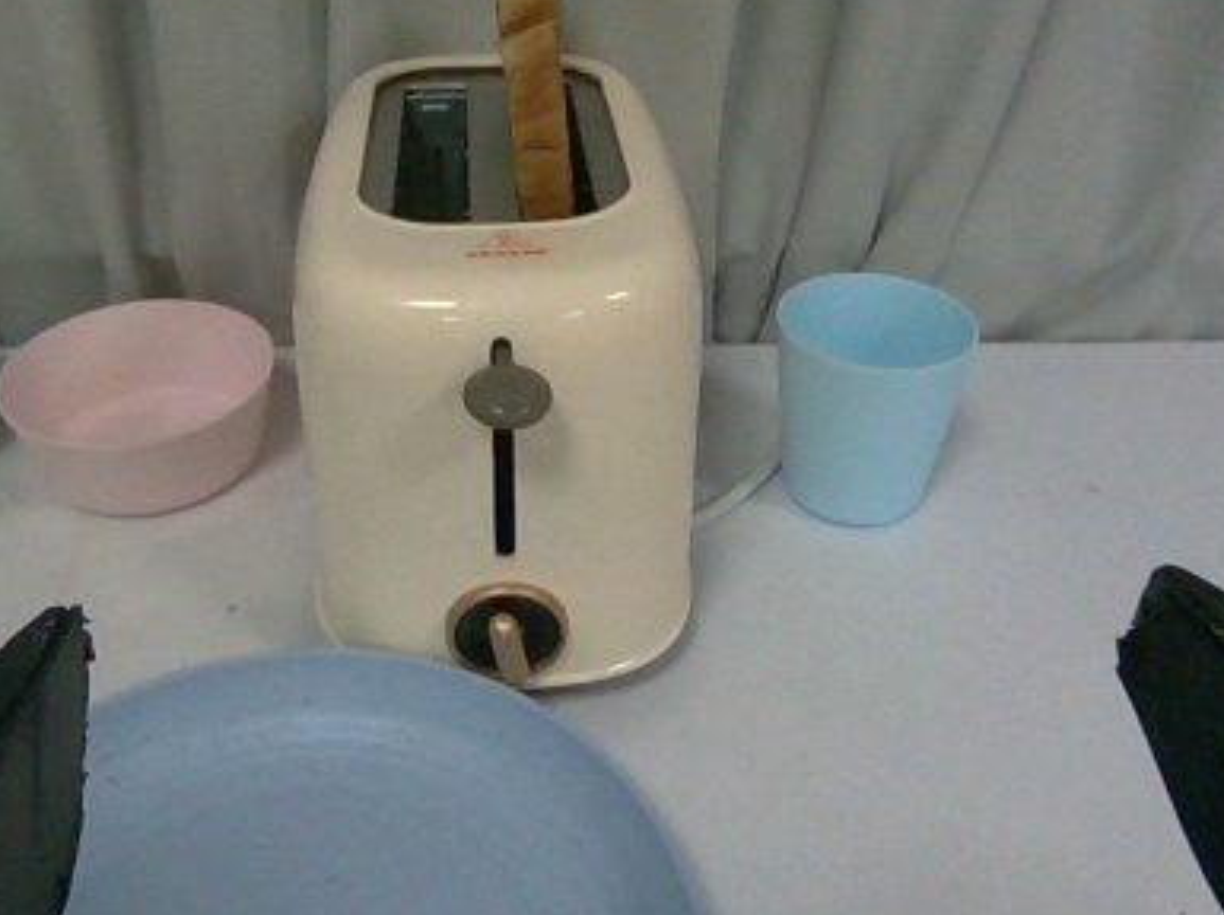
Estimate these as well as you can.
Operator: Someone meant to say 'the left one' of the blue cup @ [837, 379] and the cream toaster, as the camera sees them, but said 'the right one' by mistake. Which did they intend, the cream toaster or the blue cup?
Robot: The cream toaster.
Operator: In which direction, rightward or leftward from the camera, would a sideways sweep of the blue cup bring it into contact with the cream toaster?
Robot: Leftward.
